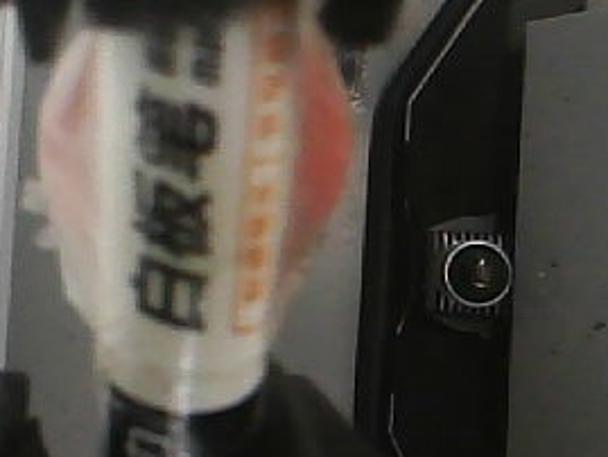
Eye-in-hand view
Which one's further back, pixel (480, 161) or pixel (154, 207)?
=> Pixel (480, 161).
How far apart are pixel (154, 207) and pixel (297, 435) in real space, point to point? Round it.
=> Roughly 3 cm.
Looking at this photo, is pixel (358, 222) or pixel (181, 279) farther from where the picture was taken?
=> Pixel (358, 222).
